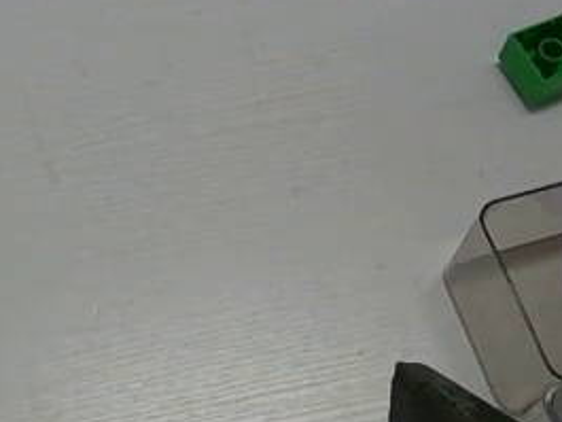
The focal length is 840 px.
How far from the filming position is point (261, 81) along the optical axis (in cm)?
43.5

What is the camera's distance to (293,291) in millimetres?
384

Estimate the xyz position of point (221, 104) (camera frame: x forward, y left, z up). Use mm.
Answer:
(427, 31, 53)

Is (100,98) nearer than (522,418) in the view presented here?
No

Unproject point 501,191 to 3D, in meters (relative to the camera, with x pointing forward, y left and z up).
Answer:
(0.416, -0.105, 0.008)

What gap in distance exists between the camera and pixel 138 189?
40.2 centimetres

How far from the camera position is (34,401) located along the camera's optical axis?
352mm

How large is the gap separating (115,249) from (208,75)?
10.7 centimetres

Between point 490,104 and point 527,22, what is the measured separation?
5.7 cm

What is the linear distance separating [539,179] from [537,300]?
0.208 ft

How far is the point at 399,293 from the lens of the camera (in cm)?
38.8

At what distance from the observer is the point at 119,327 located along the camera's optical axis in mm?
370

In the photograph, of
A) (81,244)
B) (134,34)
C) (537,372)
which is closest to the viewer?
(537,372)

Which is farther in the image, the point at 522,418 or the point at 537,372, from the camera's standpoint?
the point at 522,418

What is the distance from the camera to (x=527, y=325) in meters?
0.321

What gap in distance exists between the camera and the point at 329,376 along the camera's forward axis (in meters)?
0.368

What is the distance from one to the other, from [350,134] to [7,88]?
177 mm

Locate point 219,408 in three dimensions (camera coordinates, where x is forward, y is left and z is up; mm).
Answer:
(357, 27, -86)

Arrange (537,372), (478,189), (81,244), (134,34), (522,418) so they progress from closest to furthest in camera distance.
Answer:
(537,372) < (522,418) < (81,244) < (478,189) < (134,34)

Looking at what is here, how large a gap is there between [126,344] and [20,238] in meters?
0.074

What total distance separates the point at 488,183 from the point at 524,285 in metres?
0.054

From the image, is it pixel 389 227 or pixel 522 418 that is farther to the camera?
pixel 389 227

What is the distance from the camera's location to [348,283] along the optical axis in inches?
15.29
